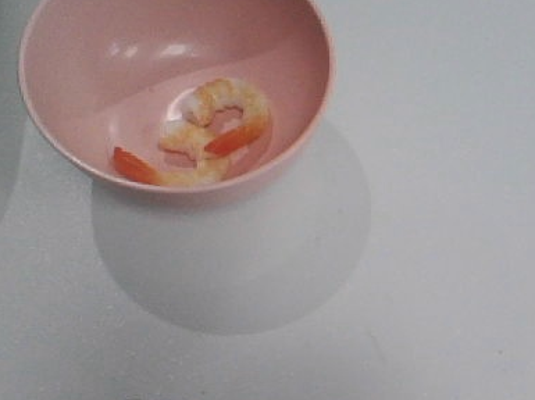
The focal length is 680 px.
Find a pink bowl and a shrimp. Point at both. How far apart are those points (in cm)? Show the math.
Pink bowl: pixel (146, 24), depth ≈ 34.2 cm
Shrimp: pixel (224, 93), depth ≈ 35.0 cm
Difference in the image plane ≈ 4.9 cm
Depth difference = 35.0 - 34.2 = 0.8 cm
Straight-line distance = sqrt(difference in the image plane^2 + depth difference^2) = sqrt(4.9^2 + 0.8^2) = 5.0 cm
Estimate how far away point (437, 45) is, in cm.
39.7
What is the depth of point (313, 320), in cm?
32.6
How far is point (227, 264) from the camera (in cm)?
33.2
